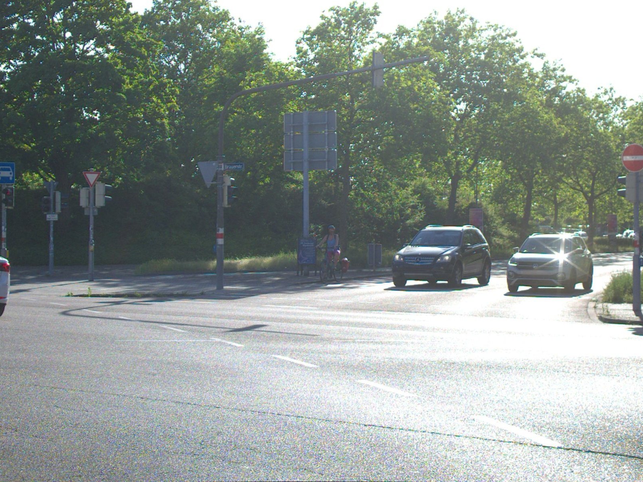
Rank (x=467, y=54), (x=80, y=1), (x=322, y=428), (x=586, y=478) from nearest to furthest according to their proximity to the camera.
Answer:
(x=586, y=478) < (x=322, y=428) < (x=80, y=1) < (x=467, y=54)

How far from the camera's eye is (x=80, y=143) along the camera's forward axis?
53.7 meters

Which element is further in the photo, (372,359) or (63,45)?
(63,45)

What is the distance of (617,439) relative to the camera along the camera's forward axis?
942 cm

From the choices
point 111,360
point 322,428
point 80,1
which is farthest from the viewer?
point 80,1

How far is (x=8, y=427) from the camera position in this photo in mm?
9938

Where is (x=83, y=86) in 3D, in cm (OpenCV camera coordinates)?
(-1008, -649, 5817)

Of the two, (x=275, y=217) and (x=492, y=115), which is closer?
(x=275, y=217)

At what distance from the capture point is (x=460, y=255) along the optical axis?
3925cm

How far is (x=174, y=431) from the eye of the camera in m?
9.66

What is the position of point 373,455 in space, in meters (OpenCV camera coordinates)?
(0.32, 1.32, 8.56)

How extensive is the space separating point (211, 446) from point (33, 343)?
8.27 m

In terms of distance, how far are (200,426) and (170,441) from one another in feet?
2.10

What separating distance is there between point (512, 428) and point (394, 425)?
2.84 ft

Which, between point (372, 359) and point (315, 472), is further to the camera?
point (372, 359)

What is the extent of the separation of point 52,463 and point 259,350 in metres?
8.02

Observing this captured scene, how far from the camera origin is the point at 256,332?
19.5 m

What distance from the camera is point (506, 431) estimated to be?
31.7 feet

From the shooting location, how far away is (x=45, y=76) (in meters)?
54.0

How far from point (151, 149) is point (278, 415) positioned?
45.8 meters

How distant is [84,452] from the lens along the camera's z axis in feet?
28.4

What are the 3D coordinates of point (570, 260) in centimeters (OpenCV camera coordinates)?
(654, 51, 3632)

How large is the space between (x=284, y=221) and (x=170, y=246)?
12222 millimetres
